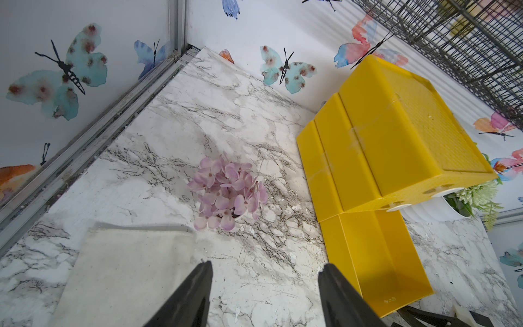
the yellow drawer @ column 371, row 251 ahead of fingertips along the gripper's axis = 8 inches
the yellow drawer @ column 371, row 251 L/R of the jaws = Right
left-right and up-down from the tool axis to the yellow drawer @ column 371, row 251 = Right 9 inches, then down 10 inches
